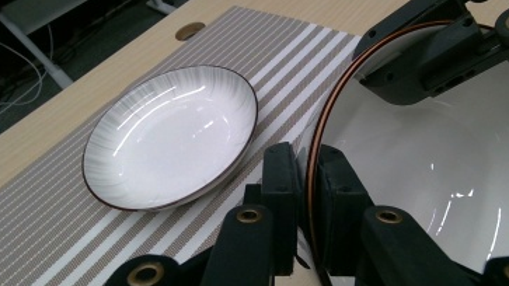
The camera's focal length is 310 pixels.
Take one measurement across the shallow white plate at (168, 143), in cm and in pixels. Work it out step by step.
Real size ~ 17.7 cm
Edge pixels: (85, 182), (256, 97)
Apparent size = sqrt((256 - 85)**2 + (182 - 97)**2) = 191 px
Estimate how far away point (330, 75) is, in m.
0.341
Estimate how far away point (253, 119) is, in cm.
28.2
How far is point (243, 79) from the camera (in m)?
0.314
